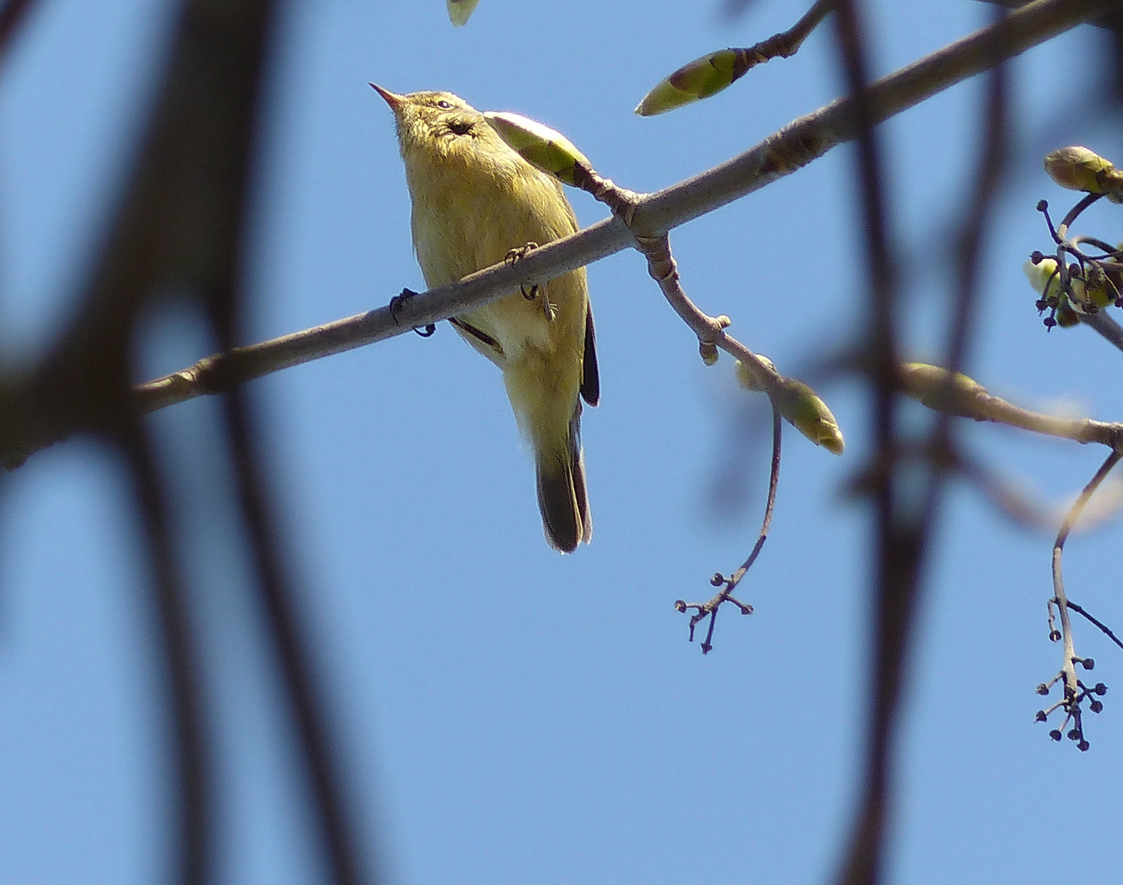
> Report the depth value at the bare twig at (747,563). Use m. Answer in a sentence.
Looking through the camera, the bare twig at (747,563) is about 0.396 m away.
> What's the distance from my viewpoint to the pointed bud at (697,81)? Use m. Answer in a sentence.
Measured from the camera, the pointed bud at (697,81) is 0.348 m away.
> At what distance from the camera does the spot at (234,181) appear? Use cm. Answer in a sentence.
The distance from the camera to the spot at (234,181) is 22.2 cm.
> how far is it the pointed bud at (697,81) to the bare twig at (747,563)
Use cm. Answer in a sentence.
A straight line from the pointed bud at (697,81) to the bare twig at (747,563) would be 11.1 cm long.
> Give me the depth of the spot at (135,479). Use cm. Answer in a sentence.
The camera is separated from the spot at (135,479) by 22.1 cm.
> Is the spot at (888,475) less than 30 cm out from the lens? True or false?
True
